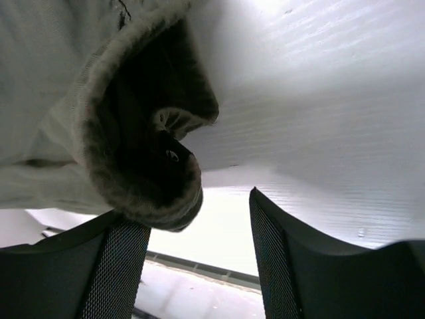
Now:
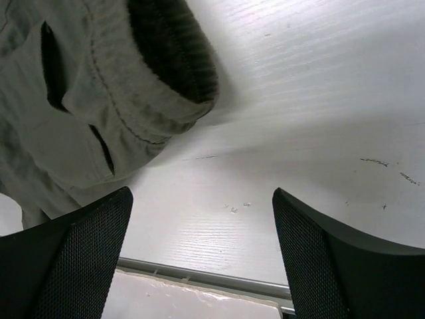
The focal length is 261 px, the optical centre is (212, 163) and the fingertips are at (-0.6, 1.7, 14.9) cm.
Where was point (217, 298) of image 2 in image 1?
[259, 298]
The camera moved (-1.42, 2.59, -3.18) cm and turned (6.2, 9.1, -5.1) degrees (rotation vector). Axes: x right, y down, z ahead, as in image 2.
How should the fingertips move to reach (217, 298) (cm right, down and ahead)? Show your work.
In image 1: (259, 298)
Lens distortion: small
With the camera's turn undone = (259, 298) rotated by (-6.2, -9.1, 5.1) degrees = (205, 336)
Parallax in y = 336 - 298 = 38 px
Pixels from centre = 336 - 163 = 173 px
Depth = (focal length * move down - pixels from centre * move ahead) / parallax = (261 * 2.59 - 173 * (-3.18)) / 38 = (675.99 - (-550.14)) / 38 = 1226.13 / 38 = 32.3 cm
Right of the camera = (x - centre x) * depth / focal length = (217 - 212) * 32.3 / 261 = 0.6 cm
Down from the camera = (y - centre y) * depth / focal length = (298 - 163) * 32.3 / 261 = 16.7 cm
Offset = (right, down, depth) - fingertips = (0.6, 16.7, 32.3) - (-0.6, 1.7, 14.9) = (1.2, 15.0, 17.4) cm
Between the fingers? no
